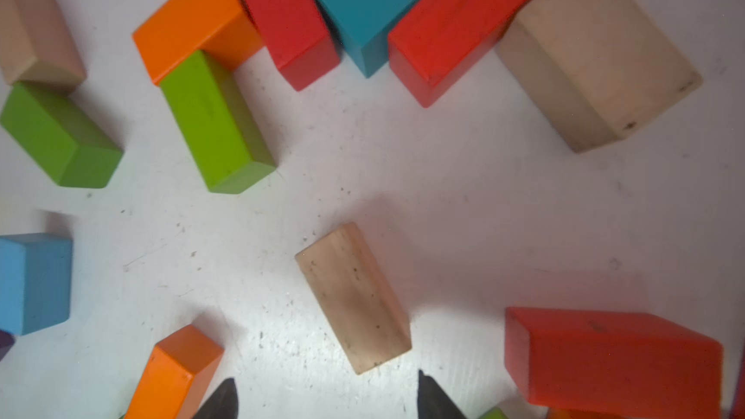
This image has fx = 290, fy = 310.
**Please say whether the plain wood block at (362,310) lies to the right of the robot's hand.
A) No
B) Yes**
B)

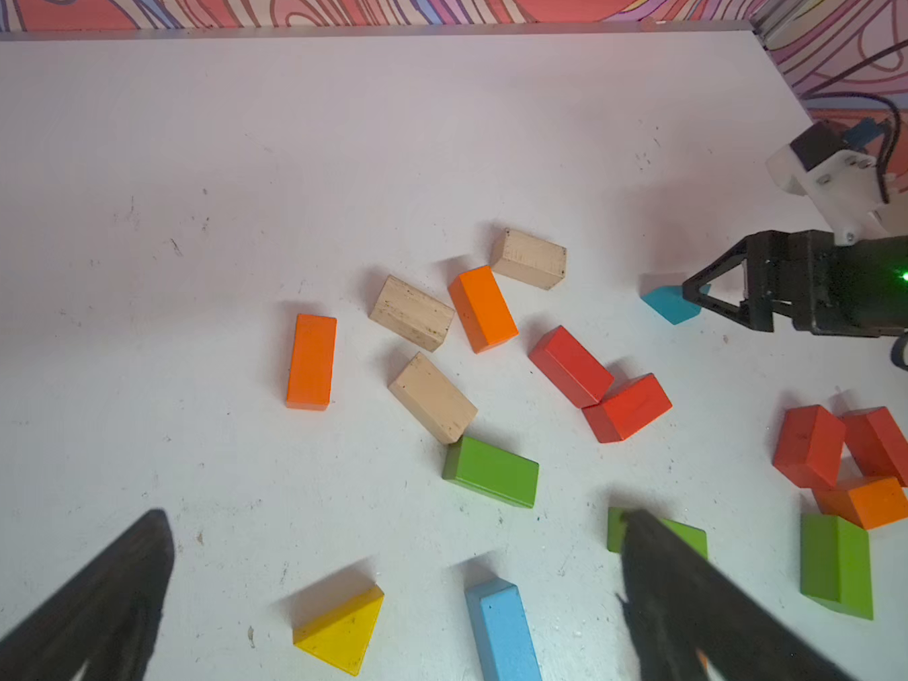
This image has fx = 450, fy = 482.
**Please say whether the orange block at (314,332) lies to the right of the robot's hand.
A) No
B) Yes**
A)

